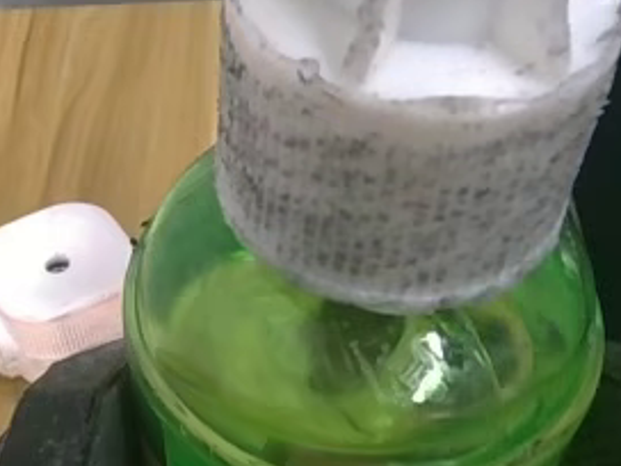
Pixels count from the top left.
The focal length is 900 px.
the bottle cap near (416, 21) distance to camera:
0.06 m
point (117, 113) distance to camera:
0.46 m
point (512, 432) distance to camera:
0.07 m
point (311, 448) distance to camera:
0.07 m
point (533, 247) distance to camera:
0.06 m
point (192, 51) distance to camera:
0.50 m
